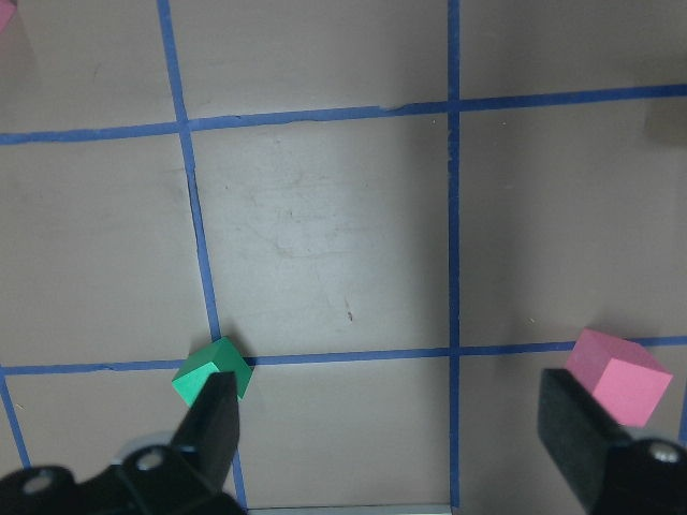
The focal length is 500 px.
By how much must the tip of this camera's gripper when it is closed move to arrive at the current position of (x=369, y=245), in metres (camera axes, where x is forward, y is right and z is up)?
(0.312, 0.005, 0.049)

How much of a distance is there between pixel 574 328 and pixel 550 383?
39.2cm

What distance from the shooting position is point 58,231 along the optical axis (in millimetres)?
476

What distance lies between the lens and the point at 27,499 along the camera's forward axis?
0.087m

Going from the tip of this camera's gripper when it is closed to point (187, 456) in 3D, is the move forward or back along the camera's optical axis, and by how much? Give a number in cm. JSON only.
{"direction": "back", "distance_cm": 5.1}

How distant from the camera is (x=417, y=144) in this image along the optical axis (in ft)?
1.450

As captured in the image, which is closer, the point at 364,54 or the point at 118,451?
the point at 364,54

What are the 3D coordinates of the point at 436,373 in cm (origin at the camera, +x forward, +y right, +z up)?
(51.0, 8.5, -12.0)

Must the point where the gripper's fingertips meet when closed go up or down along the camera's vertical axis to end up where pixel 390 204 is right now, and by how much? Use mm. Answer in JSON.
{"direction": "up", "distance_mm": 86}

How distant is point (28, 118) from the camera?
17.51 inches

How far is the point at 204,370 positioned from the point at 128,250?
0.138m

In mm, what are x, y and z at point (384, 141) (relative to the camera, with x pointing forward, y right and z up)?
(442, 29, 101)

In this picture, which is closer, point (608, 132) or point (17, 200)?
point (608, 132)

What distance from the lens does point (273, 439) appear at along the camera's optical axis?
1.773ft

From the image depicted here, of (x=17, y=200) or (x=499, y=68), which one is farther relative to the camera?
(x=17, y=200)

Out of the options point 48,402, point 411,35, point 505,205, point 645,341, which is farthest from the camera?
point 48,402

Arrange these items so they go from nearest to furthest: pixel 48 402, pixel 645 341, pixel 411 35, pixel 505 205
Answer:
pixel 411 35, pixel 505 205, pixel 645 341, pixel 48 402

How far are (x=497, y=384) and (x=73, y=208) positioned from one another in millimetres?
447

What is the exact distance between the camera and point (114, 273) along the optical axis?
0.487 m

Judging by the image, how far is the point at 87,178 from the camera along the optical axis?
460 mm

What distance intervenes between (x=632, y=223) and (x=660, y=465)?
0.419 m

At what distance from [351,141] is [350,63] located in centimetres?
6.4

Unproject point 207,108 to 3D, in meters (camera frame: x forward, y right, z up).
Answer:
(0.438, -0.126, 0.129)

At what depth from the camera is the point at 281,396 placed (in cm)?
52.4

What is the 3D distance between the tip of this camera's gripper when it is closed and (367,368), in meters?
0.360

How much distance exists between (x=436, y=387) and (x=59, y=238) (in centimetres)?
39.8

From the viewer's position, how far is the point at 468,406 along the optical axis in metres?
0.521
